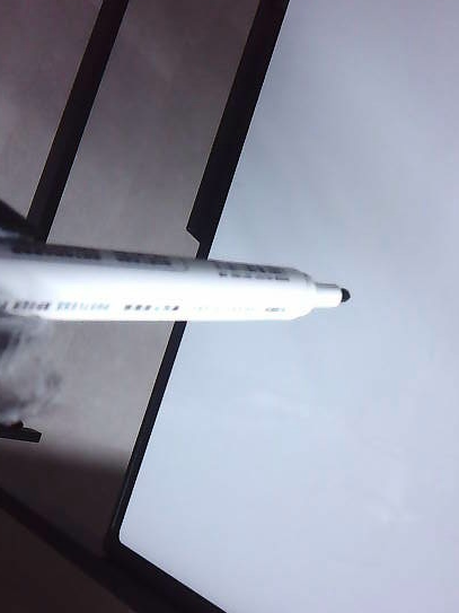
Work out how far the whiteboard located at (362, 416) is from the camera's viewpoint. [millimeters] 384 mm
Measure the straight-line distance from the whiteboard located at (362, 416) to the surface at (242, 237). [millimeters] 220 mm
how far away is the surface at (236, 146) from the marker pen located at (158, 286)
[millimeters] 489 mm
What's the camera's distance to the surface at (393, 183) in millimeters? 435 mm
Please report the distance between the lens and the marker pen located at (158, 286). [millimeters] 108 mm
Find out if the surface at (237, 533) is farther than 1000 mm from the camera no
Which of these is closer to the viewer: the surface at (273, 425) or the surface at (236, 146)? the surface at (273, 425)
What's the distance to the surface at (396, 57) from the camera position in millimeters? 479 mm
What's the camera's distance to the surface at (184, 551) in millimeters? 439 mm
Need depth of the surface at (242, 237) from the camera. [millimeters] 518 mm
